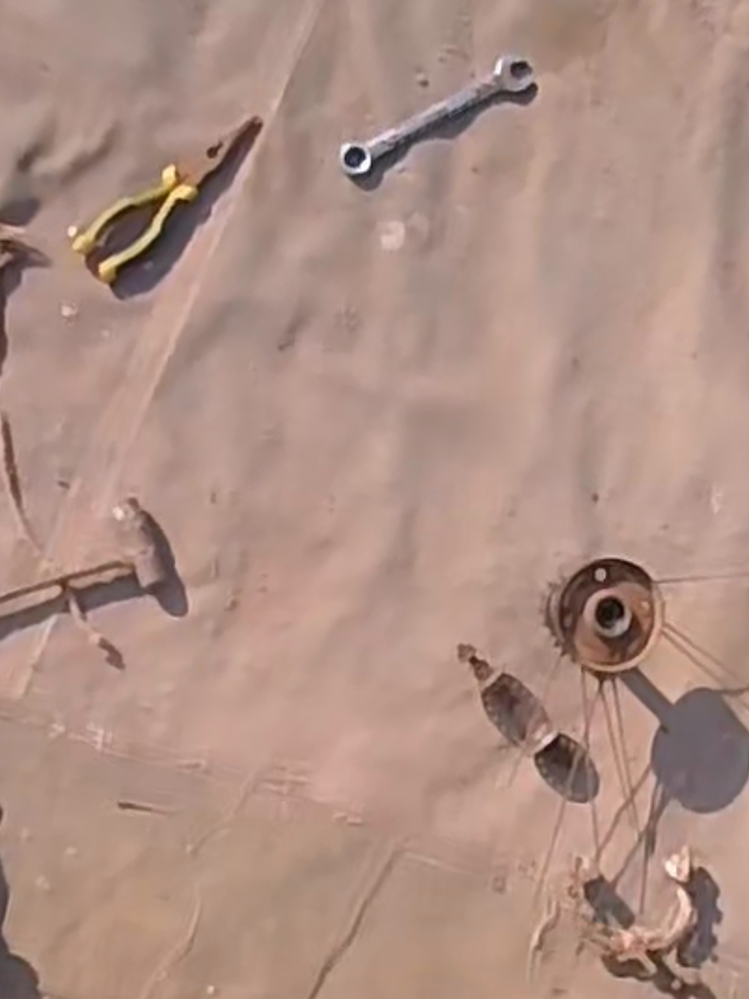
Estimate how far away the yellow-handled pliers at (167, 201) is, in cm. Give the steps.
Edges: (87, 271), (255, 115)
Physical span parallel to the image plane ≈ 19.6 cm
Apparent span = sqrt((255 - 87)^2 + (271 - 115)^2) = 229 px
Focal length ≈ 1180 px
Depth = focal length * physical span / apparent span = 1180 * 19.6 / 229 = 101.0 cm
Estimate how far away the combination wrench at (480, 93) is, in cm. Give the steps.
Edges: (340, 164), (533, 65)
Physical span parallel to the image plane ≈ 19.3 cm
Apparent span = sqrt((533 - 340)^2 + (164 - 65)^2) = 217 px
Depth = focal length * physical span / apparent span = 1180 * 19.3 / 217 = 104.9 cm
